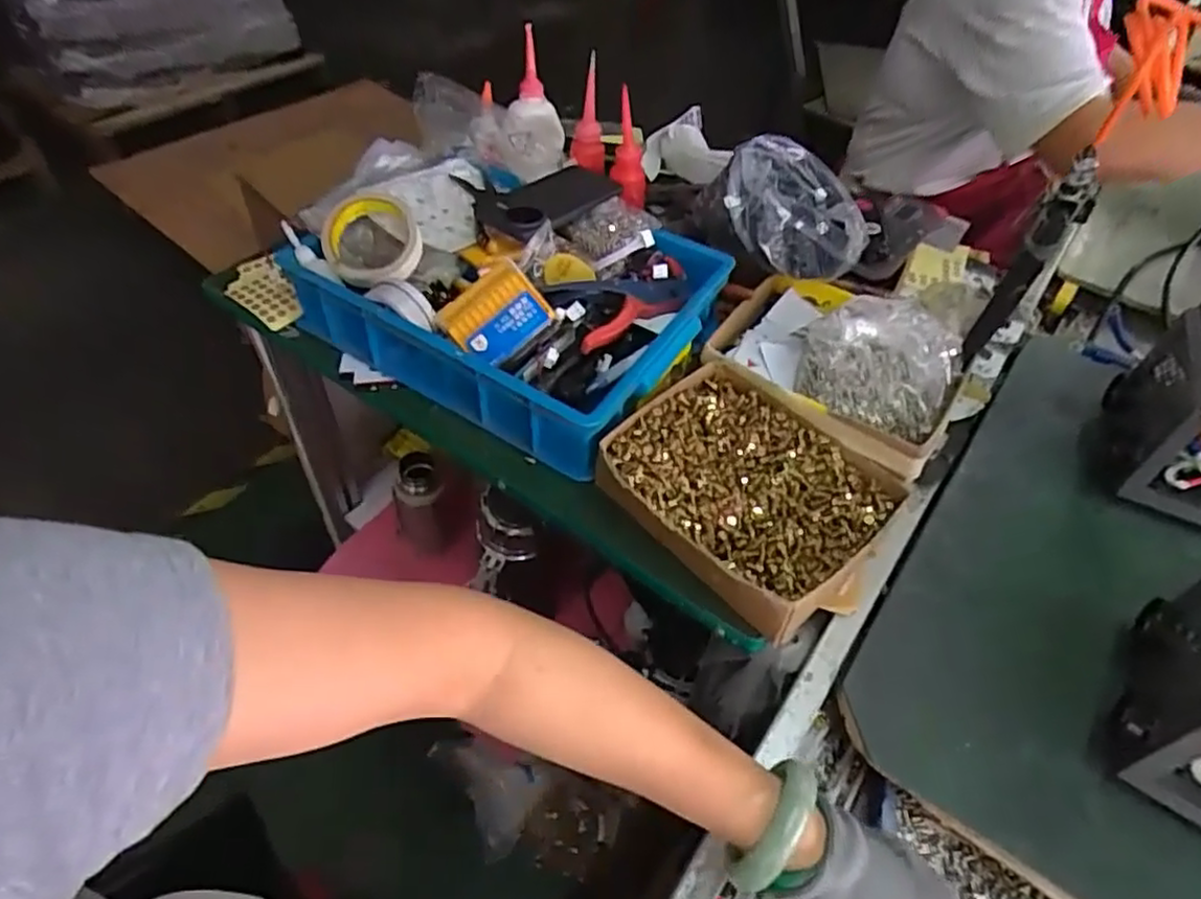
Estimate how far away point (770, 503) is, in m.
0.57
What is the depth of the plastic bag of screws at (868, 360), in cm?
65.4
